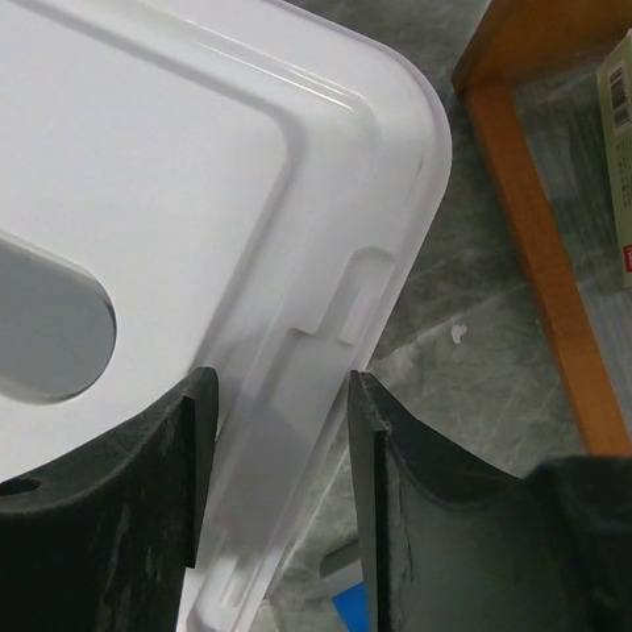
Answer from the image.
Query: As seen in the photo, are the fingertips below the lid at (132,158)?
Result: Yes.
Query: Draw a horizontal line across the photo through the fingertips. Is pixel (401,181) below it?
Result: No.
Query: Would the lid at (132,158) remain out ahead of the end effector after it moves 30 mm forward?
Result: Yes.
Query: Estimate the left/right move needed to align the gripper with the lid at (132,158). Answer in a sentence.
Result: Relative to the jaws, the side-to-side position of the lid at (132,158) is 40 mm to the left.
